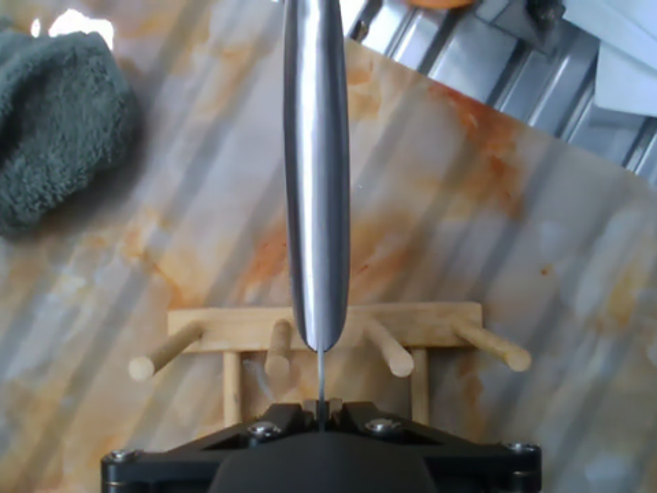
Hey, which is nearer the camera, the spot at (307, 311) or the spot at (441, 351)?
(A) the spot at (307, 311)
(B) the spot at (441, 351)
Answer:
A
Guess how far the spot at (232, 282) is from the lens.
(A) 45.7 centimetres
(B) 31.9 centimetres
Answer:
B
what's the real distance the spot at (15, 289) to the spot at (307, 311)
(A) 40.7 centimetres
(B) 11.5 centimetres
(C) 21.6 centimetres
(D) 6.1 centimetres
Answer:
C
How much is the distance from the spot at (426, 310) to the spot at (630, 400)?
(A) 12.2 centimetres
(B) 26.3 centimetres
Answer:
A
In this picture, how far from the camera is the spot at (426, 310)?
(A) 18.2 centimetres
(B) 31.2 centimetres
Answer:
B
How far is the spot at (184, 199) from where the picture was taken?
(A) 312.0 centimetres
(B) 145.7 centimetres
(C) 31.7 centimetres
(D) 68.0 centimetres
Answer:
C
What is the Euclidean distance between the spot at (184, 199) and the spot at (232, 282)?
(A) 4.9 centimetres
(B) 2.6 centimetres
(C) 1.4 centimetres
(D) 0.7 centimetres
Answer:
A
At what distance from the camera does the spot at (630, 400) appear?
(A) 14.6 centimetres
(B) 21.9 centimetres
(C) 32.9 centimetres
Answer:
C
